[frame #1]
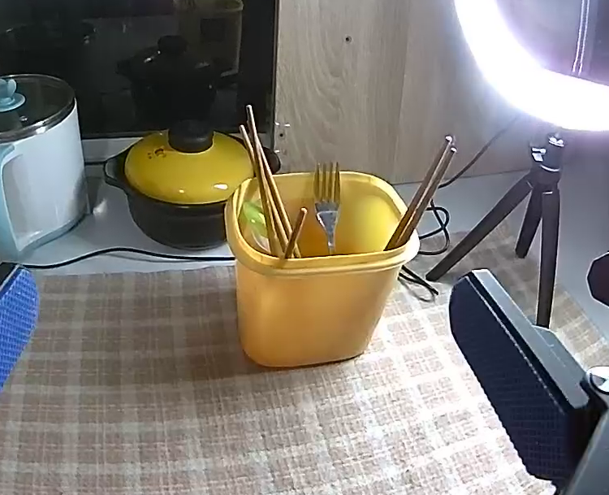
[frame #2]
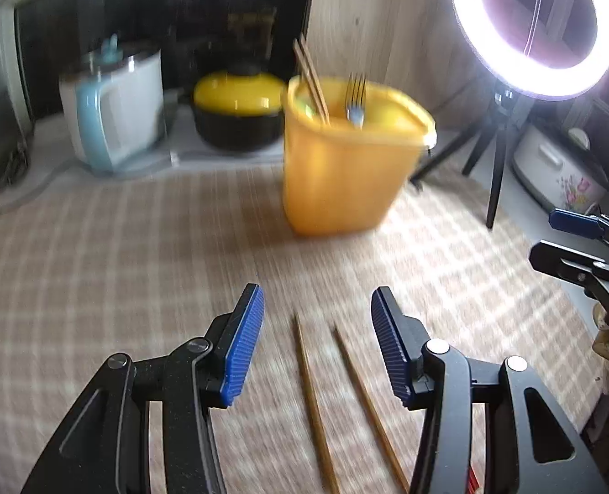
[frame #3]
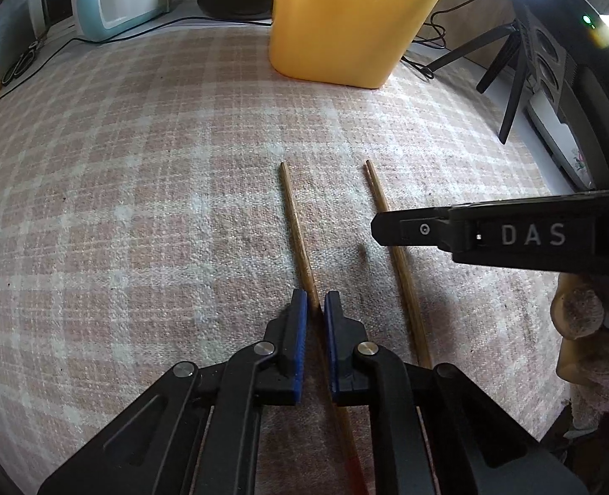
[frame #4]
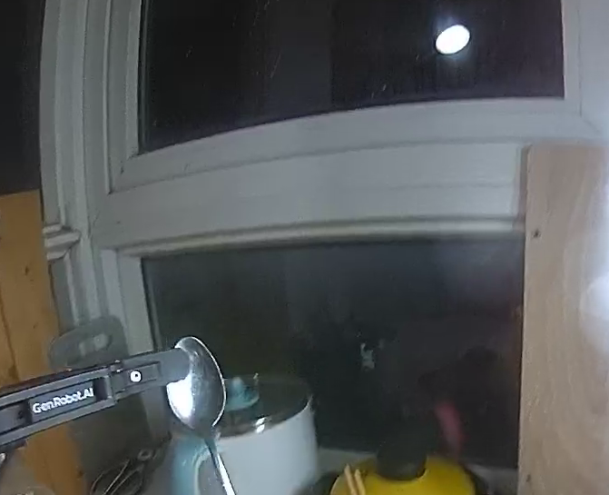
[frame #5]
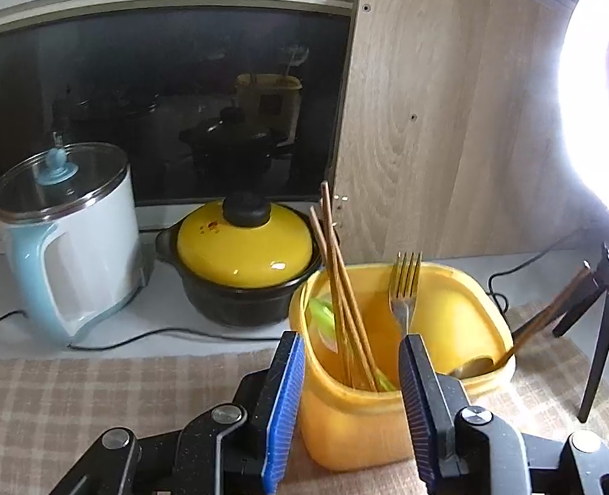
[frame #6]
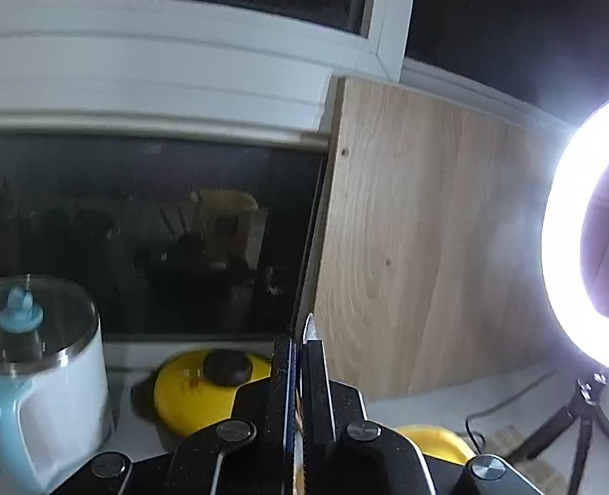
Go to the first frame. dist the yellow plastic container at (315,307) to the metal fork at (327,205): 4 in.
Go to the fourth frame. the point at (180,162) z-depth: 29 in.
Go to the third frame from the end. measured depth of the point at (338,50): 25 in.
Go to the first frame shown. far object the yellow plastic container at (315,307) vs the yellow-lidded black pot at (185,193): The yellow-lidded black pot.
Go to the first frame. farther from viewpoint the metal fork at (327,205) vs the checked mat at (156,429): The metal fork.
